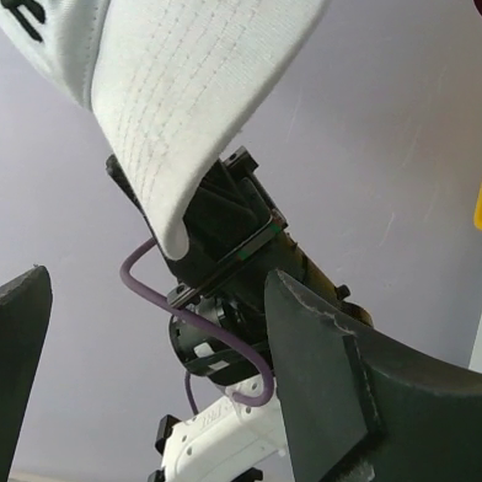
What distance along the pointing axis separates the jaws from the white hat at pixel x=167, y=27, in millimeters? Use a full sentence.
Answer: The remaining forward travel before the fingers are even with the white hat at pixel x=167, y=27 is 64 mm.
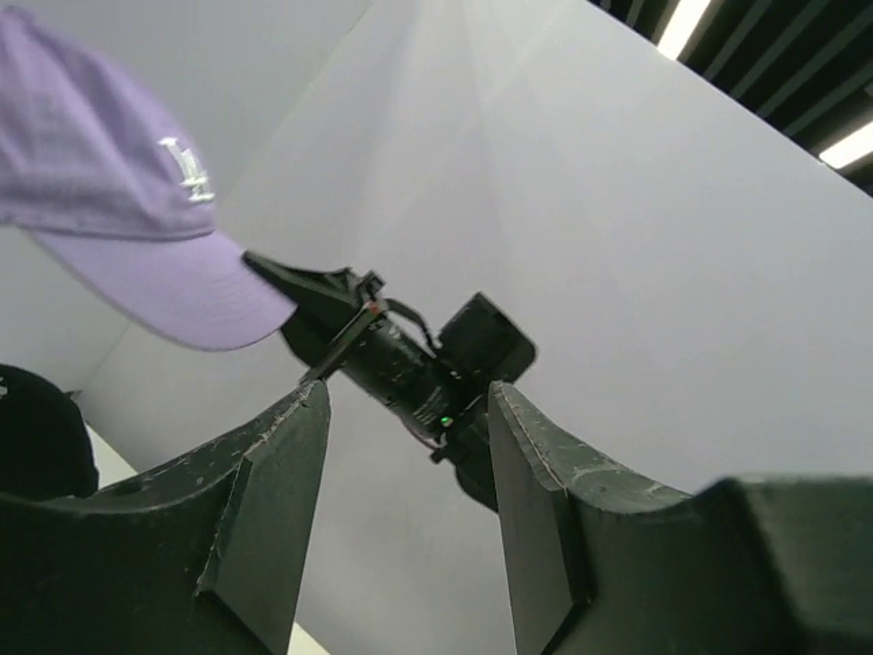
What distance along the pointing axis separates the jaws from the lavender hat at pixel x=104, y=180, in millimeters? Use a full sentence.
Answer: The remaining forward travel before the fingers are even with the lavender hat at pixel x=104, y=180 is 149 mm.
